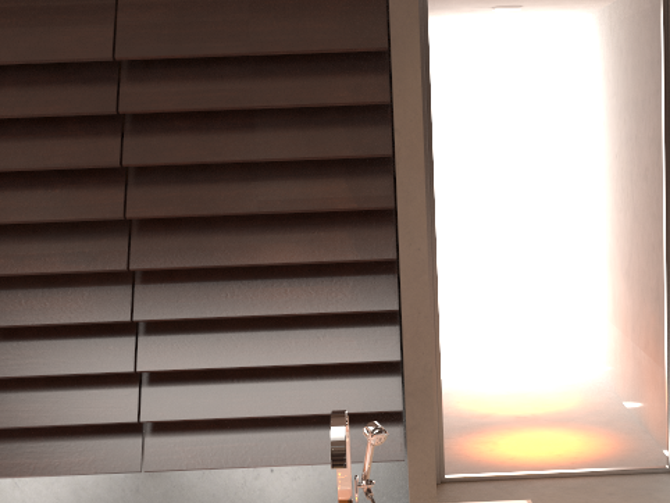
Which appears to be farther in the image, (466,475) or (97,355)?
(466,475)

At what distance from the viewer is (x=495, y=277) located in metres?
4.86

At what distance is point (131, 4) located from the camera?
179 inches

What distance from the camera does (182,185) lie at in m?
4.57

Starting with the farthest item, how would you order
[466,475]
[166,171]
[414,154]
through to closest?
[466,475] → [166,171] → [414,154]

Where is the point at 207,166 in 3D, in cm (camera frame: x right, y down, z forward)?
(-47, -31, 459)

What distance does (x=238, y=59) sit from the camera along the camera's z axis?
14.9ft

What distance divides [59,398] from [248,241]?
0.92m

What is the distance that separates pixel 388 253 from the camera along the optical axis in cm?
451

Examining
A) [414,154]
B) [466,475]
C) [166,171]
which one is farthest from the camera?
[466,475]

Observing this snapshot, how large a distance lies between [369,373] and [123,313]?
3.06ft

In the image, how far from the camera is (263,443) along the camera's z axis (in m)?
4.64

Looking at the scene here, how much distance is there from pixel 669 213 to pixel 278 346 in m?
1.62

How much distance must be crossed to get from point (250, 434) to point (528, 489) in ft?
3.64

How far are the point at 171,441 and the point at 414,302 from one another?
109 centimetres

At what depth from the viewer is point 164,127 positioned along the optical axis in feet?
15.0

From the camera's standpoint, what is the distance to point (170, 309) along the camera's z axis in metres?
4.57

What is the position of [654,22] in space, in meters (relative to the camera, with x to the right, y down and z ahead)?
(1.24, -0.89, 4.73)

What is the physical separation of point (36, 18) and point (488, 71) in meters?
1.69

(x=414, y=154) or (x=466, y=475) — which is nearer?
(x=414, y=154)

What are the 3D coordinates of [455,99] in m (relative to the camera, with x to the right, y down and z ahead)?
(0.47, -0.59, 4.79)

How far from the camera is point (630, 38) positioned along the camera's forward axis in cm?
473

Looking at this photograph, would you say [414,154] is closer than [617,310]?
Yes
